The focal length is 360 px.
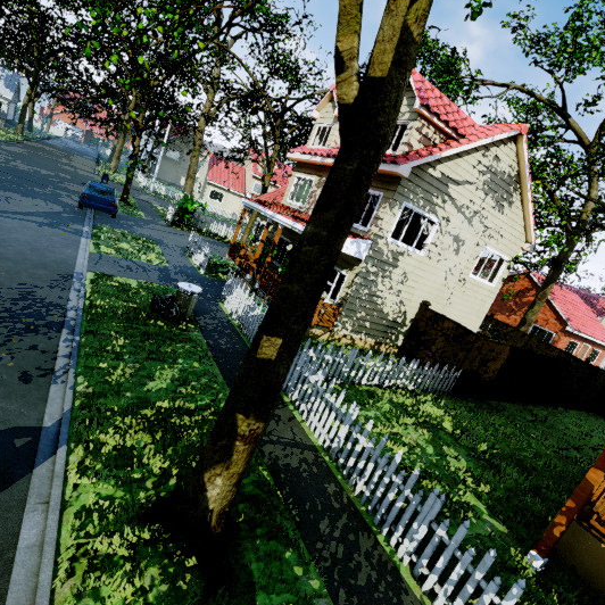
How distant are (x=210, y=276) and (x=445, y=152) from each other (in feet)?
33.1

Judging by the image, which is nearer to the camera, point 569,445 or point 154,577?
point 154,577

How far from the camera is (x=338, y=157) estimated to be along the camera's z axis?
11.5 feet

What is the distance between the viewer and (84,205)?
59.9 feet

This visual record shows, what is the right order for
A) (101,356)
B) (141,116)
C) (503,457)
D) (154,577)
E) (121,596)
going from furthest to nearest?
(141,116), (503,457), (101,356), (154,577), (121,596)

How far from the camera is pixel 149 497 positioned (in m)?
4.58

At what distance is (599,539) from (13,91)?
7082 cm

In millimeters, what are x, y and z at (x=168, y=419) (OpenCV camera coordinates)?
(-2232, 1957, 6065)

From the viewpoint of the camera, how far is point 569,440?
1258 cm

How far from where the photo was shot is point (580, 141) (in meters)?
24.9

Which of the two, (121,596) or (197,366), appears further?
(197,366)

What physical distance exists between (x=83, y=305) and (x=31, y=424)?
4.60 metres

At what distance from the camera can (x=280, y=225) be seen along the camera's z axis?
1429 centimetres

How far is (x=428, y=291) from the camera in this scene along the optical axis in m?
14.5

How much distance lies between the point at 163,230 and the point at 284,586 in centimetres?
2069

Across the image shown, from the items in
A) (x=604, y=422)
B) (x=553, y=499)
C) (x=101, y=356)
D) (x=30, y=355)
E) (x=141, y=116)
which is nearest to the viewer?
(x=30, y=355)

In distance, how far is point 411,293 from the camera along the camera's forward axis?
14.2m

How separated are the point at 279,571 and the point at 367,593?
115 cm

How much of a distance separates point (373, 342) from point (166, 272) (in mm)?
8427

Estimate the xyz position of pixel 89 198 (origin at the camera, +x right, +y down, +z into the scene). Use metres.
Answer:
(-10.52, -5.12, 18.28)

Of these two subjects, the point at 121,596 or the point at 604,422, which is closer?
the point at 121,596

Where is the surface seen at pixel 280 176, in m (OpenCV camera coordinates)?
(-3.08, -17.63, 51.83)

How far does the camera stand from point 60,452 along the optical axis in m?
4.74
